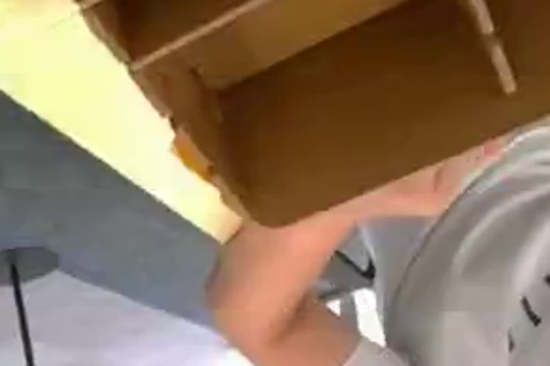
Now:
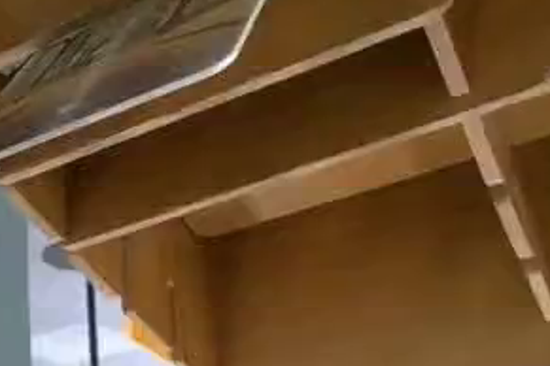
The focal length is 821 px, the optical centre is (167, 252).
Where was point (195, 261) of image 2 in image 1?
[213, 107]
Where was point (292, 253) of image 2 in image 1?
[293, 89]
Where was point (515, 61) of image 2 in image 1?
out of view
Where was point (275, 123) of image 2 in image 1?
out of view
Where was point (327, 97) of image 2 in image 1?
out of view
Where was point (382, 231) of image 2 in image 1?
[367, 56]
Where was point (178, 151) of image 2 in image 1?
out of view
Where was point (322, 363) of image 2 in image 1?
[333, 166]
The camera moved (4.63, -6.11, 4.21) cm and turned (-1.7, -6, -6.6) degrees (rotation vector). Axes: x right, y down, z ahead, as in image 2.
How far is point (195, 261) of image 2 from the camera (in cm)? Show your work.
Match in image 1: (213, 107)
Lens distortion: small
With the camera's turn undone = (213, 107) rotated by (1.7, 6, 6.6) degrees = (319, 91)
Shift in y = 91 - 261 = -170 px
Pixels from centre = 91 - 252 = -161 px
Depth = (focal length · move down - pixels from centre · move ahead) / shift = (821 · (-6.11) - (-161) · 4.21) / (-170) = (-5016.31 - (-677.81)) / (-170) = -4338.5 / (-170) = 25.5 cm
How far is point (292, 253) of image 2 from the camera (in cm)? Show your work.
Match in image 1: (293, 89)
Lens distortion: small
With the camera's turn undone = (293, 89) rotated by (1.7, 6, 6.6) degrees = (404, 81)
Shift in y = 81 - 253 = -172 px
Pixels from centre = 81 - 252 = -171 px
Depth = (focal length · move down - pixels from centre · move ahead) / shift = (821 · (-6.11) - (-171) · 4.21) / (-172) = (-5016.31 - (-719.91)) / (-172) = -4296.4 / (-172) = 25.0 cm
